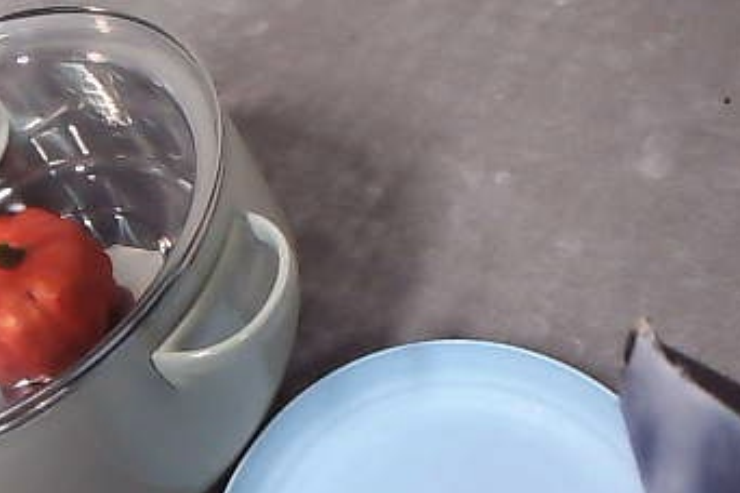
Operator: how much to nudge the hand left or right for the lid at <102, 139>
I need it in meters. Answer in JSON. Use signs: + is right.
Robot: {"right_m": -0.094}
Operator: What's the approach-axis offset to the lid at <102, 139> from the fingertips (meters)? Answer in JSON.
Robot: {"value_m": 0.363}
